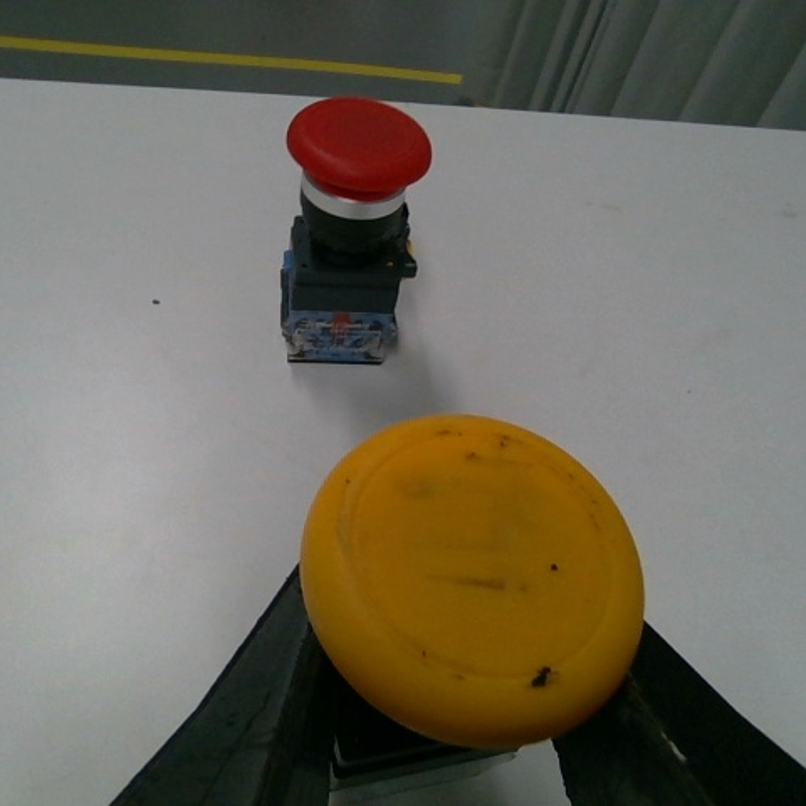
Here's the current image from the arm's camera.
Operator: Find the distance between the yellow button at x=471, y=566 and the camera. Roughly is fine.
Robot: 7 centimeters.
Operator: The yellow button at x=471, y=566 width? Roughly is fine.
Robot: 4 centimeters.
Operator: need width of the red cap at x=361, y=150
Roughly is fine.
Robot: 4 centimeters.
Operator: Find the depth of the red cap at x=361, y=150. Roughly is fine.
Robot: 16 centimeters.
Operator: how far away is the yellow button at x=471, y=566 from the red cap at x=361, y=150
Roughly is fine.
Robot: 13 centimeters.
